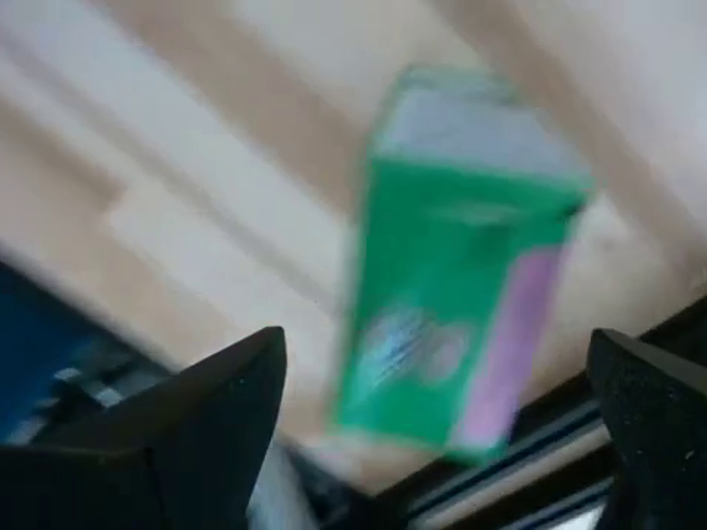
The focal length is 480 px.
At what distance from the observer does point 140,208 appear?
0.774 ft

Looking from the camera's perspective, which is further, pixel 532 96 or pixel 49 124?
pixel 49 124

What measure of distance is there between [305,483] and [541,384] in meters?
0.172

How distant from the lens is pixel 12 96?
8.54 inches

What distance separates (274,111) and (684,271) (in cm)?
19.6

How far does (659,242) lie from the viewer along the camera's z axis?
20.2 centimetres

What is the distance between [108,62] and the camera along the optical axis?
0.203 metres

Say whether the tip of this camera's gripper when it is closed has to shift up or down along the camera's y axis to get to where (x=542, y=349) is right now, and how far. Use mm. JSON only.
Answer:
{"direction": "down", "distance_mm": 25}

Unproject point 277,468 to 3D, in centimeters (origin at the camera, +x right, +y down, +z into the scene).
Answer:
(-4.8, 13.1, 30.8)

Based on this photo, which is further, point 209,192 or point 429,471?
point 429,471

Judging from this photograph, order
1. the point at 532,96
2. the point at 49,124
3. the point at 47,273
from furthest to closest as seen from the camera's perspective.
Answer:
the point at 47,273 → the point at 49,124 → the point at 532,96

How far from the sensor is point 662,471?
3.05 inches

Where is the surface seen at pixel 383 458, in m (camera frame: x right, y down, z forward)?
(0.020, 0.124, 0.304)

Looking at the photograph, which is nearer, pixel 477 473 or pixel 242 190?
pixel 242 190

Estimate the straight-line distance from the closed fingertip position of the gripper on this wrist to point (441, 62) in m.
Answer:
0.122

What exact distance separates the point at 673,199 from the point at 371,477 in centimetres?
24.4

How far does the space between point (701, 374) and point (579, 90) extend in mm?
136

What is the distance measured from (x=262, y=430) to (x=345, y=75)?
145 mm

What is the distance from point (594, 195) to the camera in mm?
196

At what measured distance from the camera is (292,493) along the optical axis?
31.6 centimetres

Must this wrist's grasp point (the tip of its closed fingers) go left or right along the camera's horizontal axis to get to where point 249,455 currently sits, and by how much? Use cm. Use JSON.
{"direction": "left", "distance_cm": 3.8}

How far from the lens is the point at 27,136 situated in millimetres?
225

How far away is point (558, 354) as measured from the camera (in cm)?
23.9

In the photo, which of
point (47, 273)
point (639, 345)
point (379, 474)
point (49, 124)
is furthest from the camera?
point (379, 474)

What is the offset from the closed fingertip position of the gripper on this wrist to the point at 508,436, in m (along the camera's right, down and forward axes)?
(0.067, 0.077, 0.151)

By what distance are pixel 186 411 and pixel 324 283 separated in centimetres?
17.5

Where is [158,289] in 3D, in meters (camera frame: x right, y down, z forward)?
(-0.102, 0.013, 0.260)
